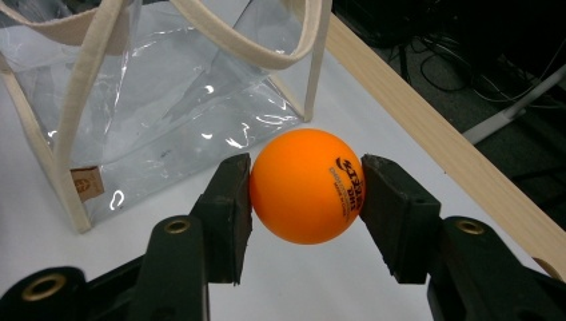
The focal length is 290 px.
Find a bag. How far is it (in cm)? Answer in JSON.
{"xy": [152, 84], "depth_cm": 32.9}
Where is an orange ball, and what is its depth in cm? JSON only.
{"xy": [307, 186], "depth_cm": 7.2}
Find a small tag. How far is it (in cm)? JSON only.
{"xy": [87, 178], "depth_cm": 21.7}
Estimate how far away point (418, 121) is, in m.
0.403
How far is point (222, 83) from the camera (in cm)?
34.7
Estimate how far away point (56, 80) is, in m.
0.306
